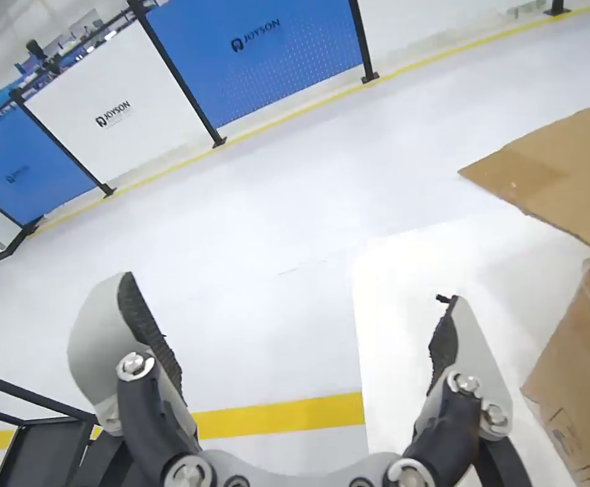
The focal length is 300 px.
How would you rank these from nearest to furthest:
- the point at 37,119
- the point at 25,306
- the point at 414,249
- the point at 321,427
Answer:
the point at 414,249 → the point at 321,427 → the point at 25,306 → the point at 37,119

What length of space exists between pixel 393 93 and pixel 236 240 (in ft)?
5.119

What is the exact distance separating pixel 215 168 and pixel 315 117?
897 mm

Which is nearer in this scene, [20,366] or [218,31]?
[20,366]

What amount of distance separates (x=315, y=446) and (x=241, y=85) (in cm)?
263.5

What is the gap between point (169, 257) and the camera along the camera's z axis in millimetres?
1848

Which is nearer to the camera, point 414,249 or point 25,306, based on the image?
point 414,249

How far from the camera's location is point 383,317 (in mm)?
301

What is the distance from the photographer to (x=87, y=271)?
2.160 meters

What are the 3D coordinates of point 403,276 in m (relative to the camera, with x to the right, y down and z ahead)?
(0.121, 0.036, 0.330)

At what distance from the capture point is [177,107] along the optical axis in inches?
105.44

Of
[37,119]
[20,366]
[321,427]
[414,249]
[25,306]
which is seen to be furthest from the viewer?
[37,119]

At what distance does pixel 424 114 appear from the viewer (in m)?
1.867

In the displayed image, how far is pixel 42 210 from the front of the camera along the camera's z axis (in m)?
3.340

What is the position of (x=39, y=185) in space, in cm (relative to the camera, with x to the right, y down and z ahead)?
(-270.5, -62.9, 313.6)

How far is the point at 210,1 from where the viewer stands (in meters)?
2.213

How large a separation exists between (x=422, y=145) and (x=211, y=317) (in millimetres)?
1414

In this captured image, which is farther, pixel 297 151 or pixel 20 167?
pixel 20 167

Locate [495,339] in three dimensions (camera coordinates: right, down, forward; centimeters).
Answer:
(17.5, 8.3, 24.6)

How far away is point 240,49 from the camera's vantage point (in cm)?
241.6

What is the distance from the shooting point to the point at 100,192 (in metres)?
3.324

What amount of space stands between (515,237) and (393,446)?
25.0 cm

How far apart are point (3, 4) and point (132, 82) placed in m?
5.019
